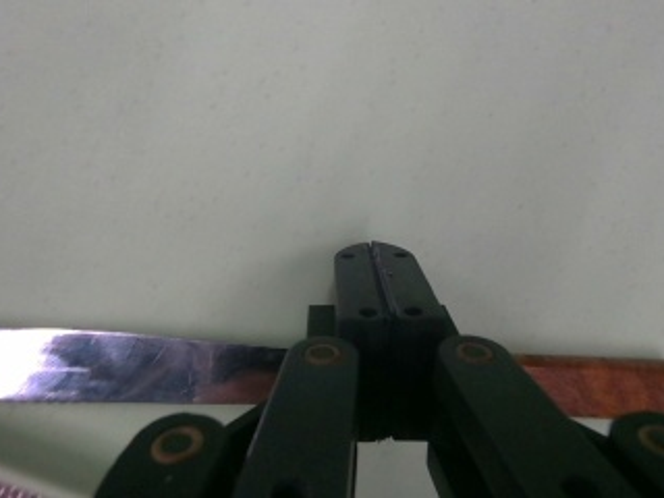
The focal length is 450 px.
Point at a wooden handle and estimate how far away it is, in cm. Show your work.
Pixel: (611, 380)
Endpoints: (605, 418), (607, 360)
Size in the image = sqrt((607 - 605)^2 + (418 - 360)^2) = 58 px
Real size: about 1.6 cm
Distance from the camera = focal length * real size / size in the image = 450 * 1.6 / 58 = 12.4 cm
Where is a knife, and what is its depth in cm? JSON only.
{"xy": [81, 364], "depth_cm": 10.8}
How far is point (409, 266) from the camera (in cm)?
9.2
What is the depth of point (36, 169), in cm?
10.4
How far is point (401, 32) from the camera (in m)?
0.121
